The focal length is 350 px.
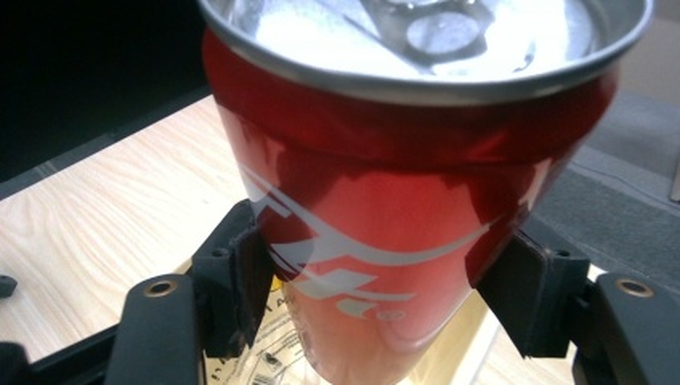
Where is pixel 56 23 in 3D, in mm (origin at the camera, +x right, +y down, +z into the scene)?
(-635, -380, 779)

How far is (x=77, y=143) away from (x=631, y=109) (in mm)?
2269

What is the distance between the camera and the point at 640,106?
1.698m

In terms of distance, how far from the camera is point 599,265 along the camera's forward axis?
3.591 feet

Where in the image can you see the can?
(385,210)

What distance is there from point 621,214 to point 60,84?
176.7cm

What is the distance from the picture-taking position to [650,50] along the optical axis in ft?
3.598

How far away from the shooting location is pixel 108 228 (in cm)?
38.7

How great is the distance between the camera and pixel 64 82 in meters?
0.848

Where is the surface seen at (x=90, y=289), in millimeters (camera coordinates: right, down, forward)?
(-243, 95, 338)

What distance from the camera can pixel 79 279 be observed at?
1.132 feet

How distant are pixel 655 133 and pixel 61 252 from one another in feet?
6.937

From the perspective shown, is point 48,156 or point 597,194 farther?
point 597,194

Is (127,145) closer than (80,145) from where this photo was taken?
Yes

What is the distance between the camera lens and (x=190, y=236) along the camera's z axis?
1.253 feet

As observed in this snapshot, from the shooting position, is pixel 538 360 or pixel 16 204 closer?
pixel 538 360

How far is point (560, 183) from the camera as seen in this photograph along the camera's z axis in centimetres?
133.3

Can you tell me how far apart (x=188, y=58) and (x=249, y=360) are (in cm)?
102.1
